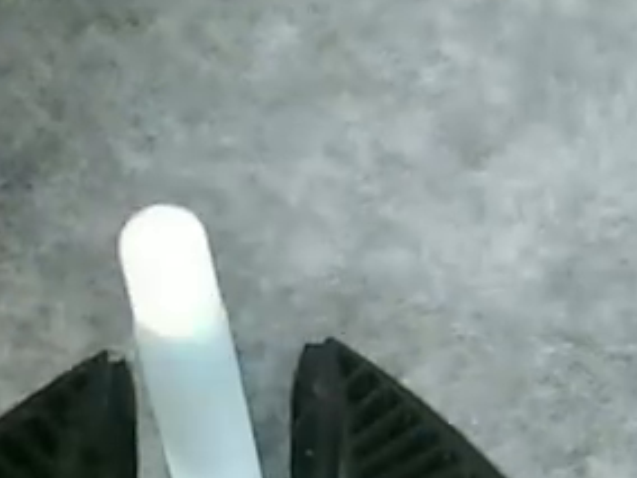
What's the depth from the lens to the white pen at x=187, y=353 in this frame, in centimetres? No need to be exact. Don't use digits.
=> Thirteen centimetres
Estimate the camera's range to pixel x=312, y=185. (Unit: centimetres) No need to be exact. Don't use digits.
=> Thirteen centimetres
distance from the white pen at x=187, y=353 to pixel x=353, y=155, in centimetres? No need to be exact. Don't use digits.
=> Three centimetres
